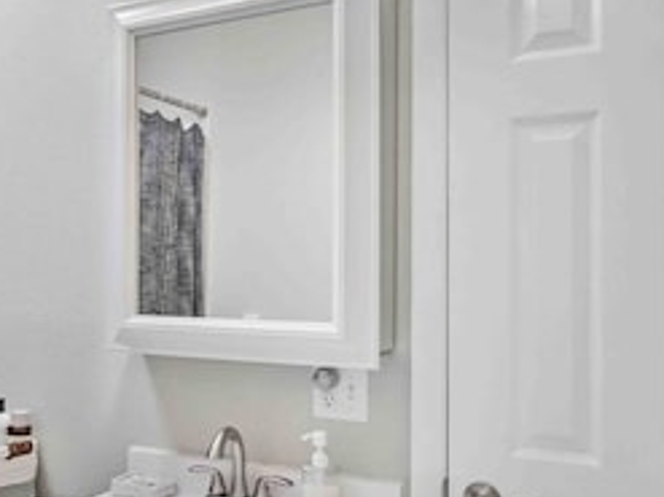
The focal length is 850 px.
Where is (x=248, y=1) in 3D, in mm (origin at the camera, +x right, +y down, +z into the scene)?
(-182, -517, 1809)

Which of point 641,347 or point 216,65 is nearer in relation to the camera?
point 641,347

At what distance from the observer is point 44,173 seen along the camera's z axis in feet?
6.87

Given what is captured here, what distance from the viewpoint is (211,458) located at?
1.82m

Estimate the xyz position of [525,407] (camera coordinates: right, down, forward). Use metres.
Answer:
(0.34, 0.29, 1.62)

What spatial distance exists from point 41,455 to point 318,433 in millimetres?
794

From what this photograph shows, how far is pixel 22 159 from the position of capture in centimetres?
212

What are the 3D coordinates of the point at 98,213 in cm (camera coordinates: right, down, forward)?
(-57, -9, 202)

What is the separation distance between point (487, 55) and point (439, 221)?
32 centimetres

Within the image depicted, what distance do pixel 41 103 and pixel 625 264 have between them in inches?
55.0

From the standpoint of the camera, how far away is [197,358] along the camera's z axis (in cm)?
188

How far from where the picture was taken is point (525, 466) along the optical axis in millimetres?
1617

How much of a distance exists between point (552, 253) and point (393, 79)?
46 cm

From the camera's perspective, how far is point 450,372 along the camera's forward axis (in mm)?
1679

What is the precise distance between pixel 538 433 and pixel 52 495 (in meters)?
1.18

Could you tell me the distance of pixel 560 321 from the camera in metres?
1.61

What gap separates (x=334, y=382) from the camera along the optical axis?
5.78 feet

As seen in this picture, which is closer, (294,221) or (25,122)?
(294,221)

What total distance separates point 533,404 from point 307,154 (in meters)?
0.65

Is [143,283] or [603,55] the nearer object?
[603,55]

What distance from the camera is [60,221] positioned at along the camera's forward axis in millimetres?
2071
